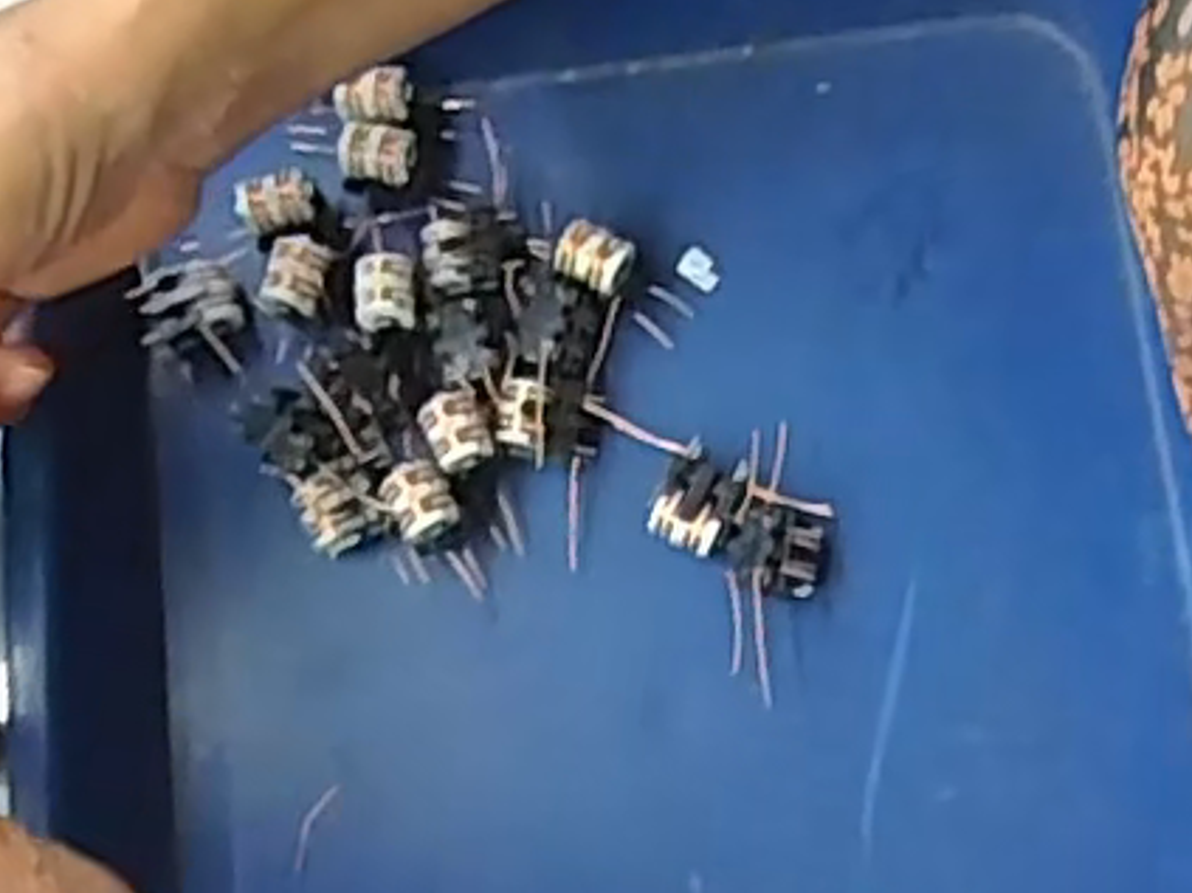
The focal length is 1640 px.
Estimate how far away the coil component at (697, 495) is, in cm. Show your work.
Endpoints: (708, 447), (668, 545)
Real size ≈ 2.5 cm
Size in pixels = √((708 − 668)² + (545 − 447)²) = 106 px
Depth = focal length × real size ÷ size in pixels = 1640 × 2.5 ÷ 106 = 38.7 cm
